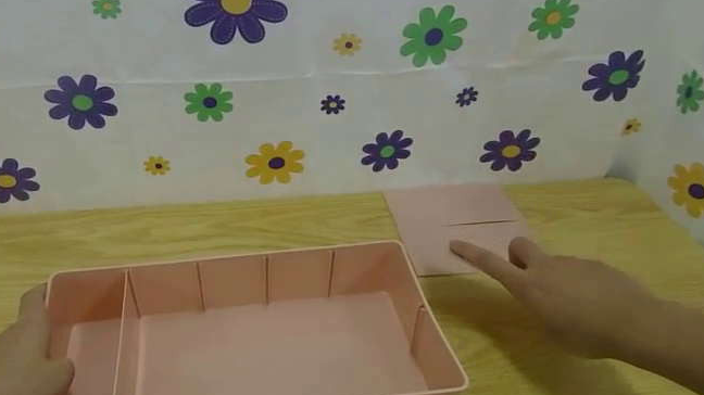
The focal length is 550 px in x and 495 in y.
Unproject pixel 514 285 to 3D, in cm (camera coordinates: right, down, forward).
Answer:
(12.9, 7.7, 48.2)

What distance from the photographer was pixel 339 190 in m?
0.684

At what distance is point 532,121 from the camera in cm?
68.4

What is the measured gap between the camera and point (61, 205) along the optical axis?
1.999 feet

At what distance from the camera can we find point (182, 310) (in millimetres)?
516

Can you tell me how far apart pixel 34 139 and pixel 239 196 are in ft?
0.777

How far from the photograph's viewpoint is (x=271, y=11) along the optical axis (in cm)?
50.7

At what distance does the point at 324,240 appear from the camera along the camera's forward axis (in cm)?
62.6

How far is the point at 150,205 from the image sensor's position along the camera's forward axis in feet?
2.076

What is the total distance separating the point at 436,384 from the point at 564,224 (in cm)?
29.6

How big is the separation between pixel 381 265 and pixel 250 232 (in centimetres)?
16.6

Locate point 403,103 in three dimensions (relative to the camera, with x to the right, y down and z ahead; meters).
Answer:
(0.057, -0.118, 0.628)

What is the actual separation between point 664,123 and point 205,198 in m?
0.539

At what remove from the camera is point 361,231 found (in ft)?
2.109

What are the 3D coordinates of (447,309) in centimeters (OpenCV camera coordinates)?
(8.8, 11.7, 56.1)

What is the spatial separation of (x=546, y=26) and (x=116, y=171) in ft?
1.622

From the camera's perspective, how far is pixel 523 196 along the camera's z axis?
71.7 cm

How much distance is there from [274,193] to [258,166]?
49 mm
